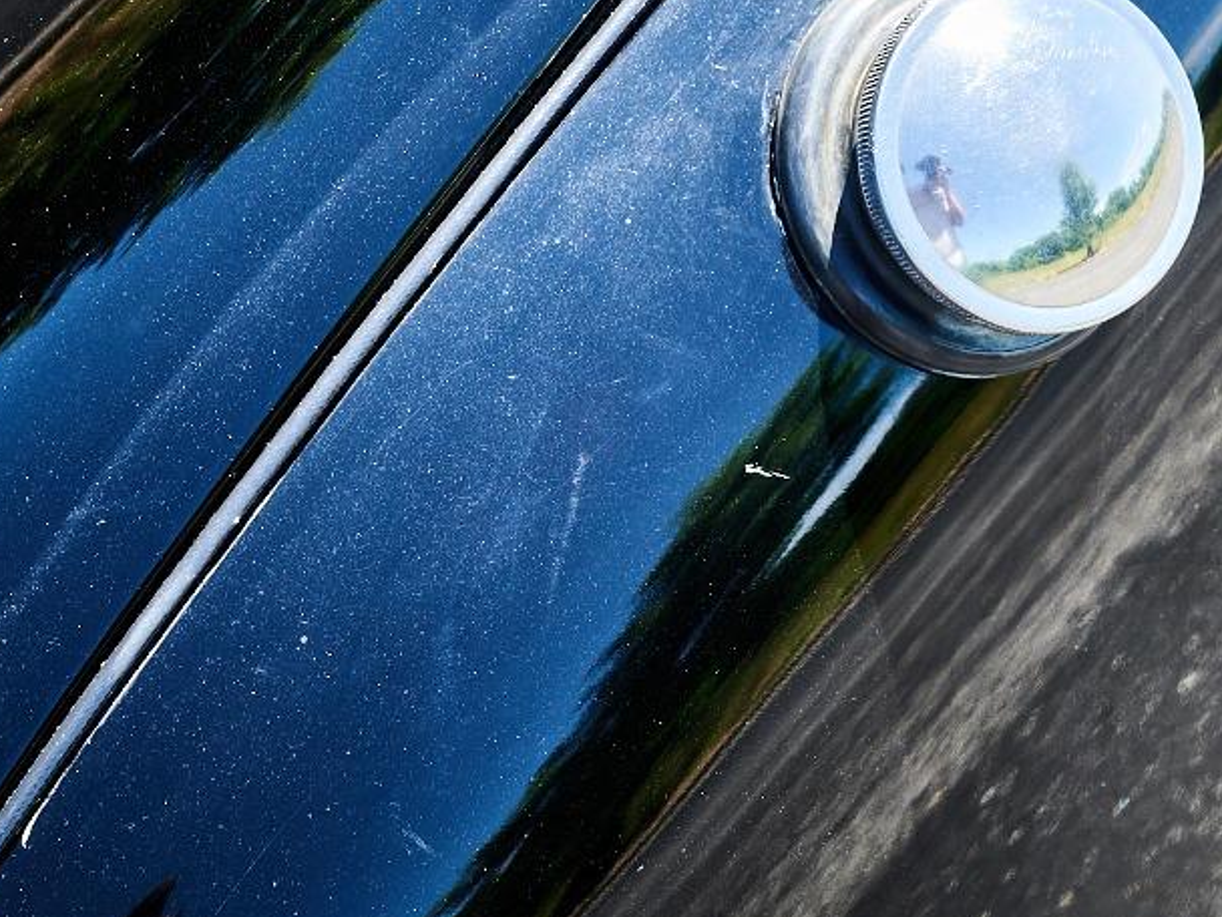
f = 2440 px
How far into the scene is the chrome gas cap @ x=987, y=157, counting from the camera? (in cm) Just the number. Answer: 42.3
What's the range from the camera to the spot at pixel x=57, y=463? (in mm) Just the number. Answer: 473
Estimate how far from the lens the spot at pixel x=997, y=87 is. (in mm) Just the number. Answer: 426
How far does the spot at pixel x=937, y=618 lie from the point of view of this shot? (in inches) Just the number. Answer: 19.5
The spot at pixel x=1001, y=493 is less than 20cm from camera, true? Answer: nope
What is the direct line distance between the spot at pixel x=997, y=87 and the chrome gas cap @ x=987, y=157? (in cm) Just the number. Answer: 1.3
